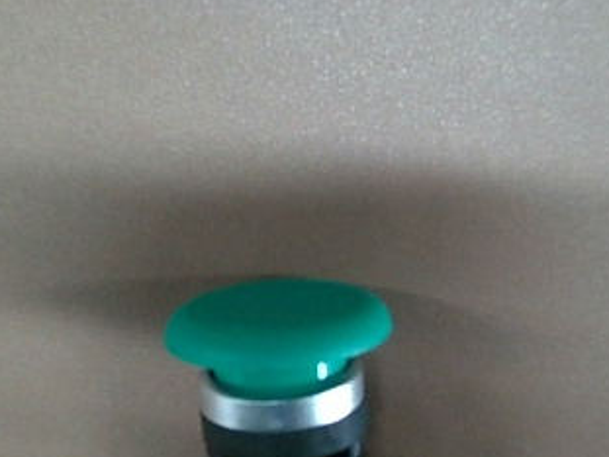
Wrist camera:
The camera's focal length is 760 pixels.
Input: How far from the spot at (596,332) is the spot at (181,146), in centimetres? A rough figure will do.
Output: 9 cm.
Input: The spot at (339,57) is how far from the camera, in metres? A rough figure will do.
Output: 0.14 m.
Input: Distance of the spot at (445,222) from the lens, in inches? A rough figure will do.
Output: 6 in.
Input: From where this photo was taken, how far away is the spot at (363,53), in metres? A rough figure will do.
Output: 0.14 m.
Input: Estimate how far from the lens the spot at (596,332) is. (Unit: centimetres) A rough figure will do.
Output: 14 cm.
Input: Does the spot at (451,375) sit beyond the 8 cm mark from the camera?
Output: Yes.
